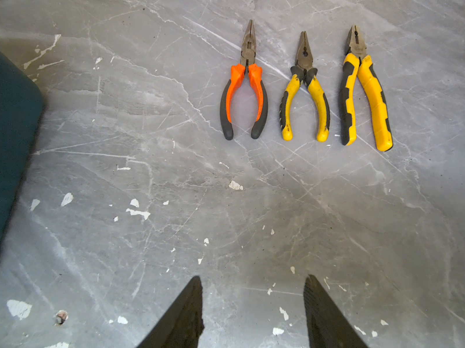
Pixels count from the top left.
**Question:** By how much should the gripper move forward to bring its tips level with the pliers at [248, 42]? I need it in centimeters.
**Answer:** 23.9

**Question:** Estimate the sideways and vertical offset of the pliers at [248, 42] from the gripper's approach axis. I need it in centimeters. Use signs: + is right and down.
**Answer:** (-0.4, -11.8)

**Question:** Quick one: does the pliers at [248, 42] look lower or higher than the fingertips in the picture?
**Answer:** higher

